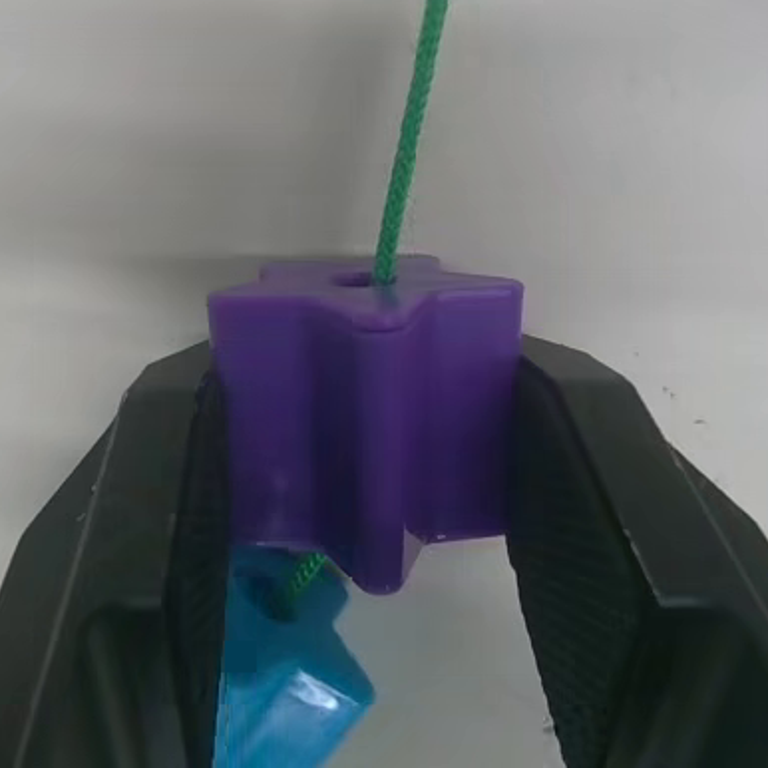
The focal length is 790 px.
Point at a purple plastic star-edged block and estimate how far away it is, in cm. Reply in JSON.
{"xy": [365, 390], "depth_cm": 7.5}
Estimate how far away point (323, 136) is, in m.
0.101
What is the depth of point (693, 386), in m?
0.102
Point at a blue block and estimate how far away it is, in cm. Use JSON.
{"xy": [295, 689], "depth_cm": 9.3}
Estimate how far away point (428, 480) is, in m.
0.083
